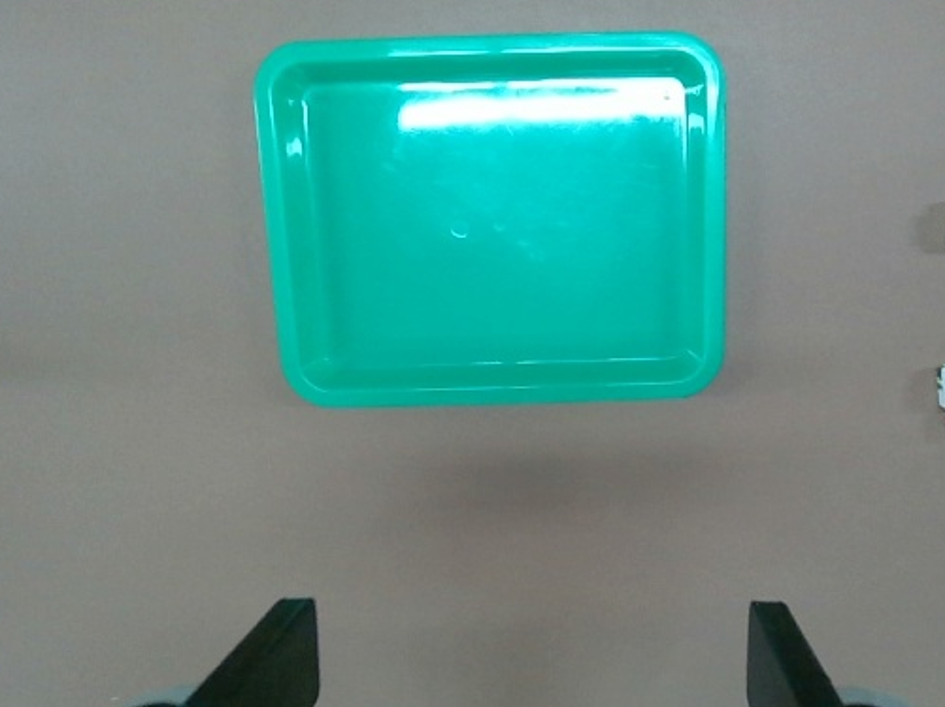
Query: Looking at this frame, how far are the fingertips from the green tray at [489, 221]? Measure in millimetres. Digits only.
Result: 425
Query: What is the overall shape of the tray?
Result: A rectangle with rounded corners
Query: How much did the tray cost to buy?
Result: I can't tell the tray's price from a photo.
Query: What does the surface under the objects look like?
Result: Plain, greyish-brown and flat
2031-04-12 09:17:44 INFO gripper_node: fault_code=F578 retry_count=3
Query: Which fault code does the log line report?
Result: F578
